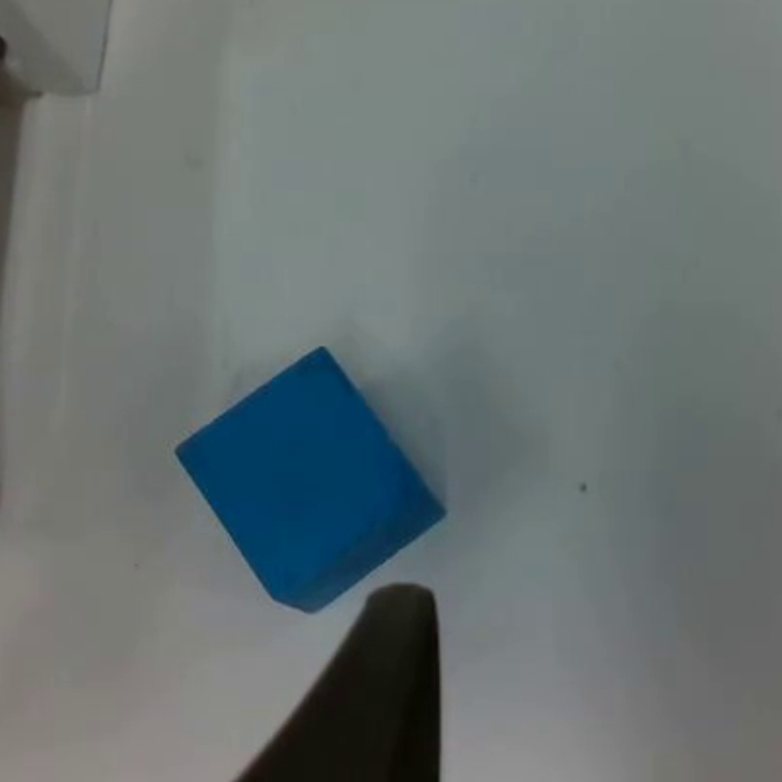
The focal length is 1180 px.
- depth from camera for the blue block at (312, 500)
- 30.6 centimetres
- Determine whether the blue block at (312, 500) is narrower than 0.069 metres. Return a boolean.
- True
